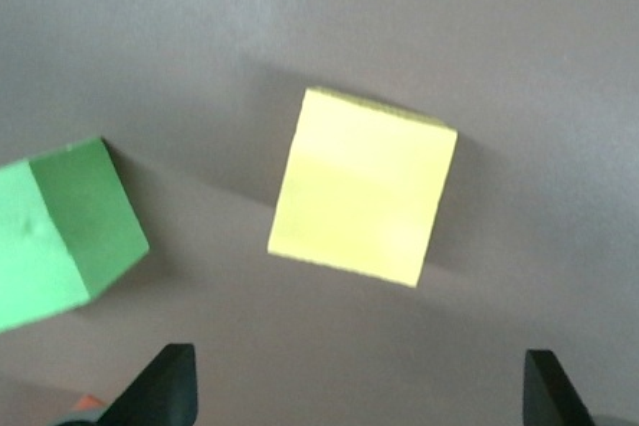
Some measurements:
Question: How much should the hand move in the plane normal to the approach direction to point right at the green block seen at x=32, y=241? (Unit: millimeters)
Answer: 128 mm to the left; 30 mm up

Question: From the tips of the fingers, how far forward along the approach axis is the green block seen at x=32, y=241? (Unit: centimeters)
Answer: 4.9 cm

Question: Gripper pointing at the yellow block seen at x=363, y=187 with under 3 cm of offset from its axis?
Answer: no

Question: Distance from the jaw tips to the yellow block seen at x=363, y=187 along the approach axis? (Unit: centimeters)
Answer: 5.2 cm

